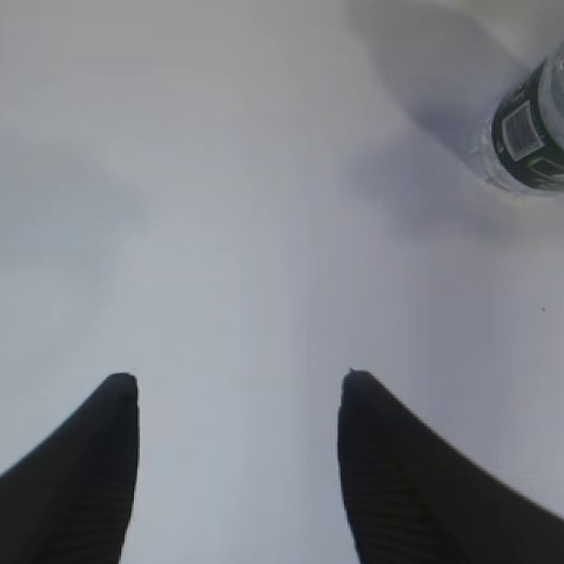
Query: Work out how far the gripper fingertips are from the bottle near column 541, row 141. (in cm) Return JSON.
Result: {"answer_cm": 19.9}
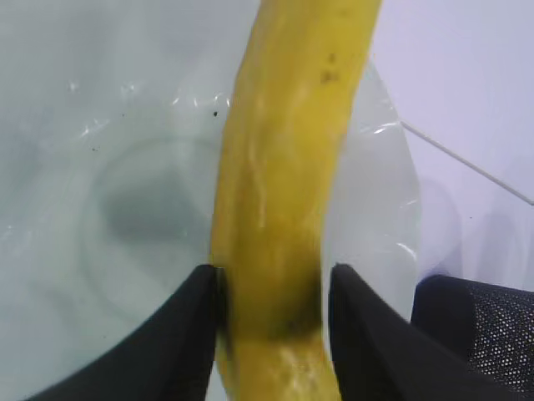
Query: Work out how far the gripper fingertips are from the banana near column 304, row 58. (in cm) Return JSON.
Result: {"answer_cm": 6.6}
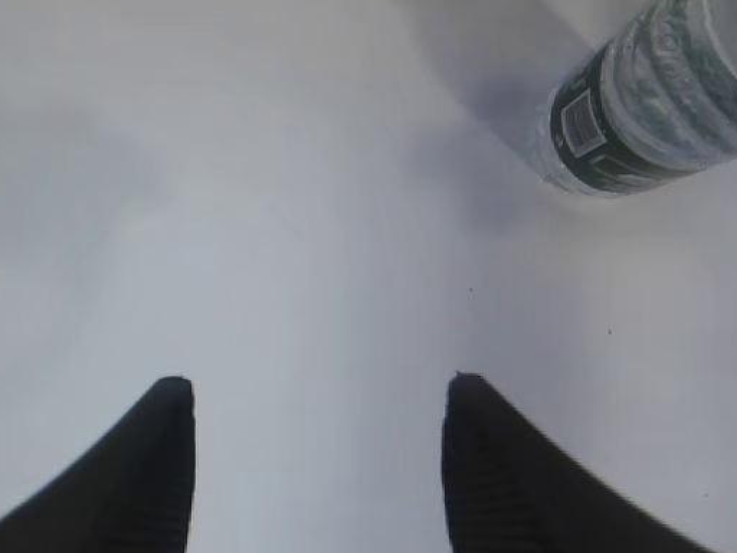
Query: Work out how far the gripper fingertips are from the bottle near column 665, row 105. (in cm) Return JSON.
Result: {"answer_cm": 16.9}
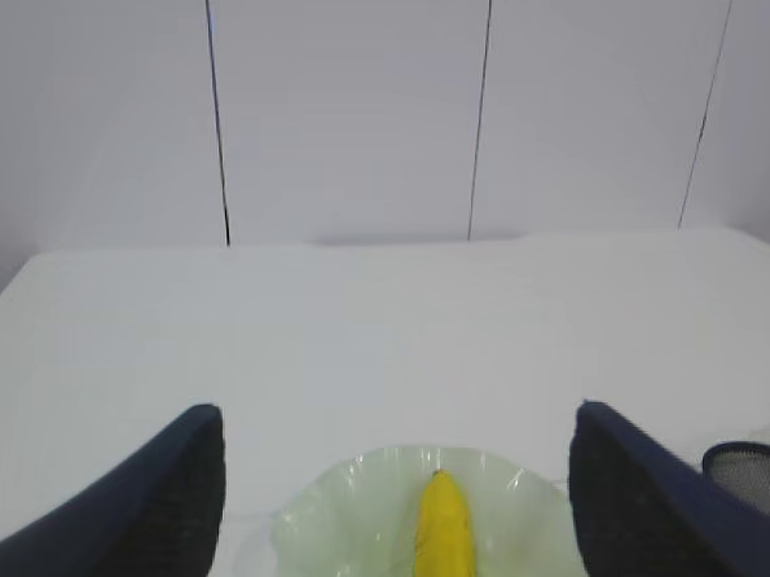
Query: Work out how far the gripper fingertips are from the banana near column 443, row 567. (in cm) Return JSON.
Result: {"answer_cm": 30.8}
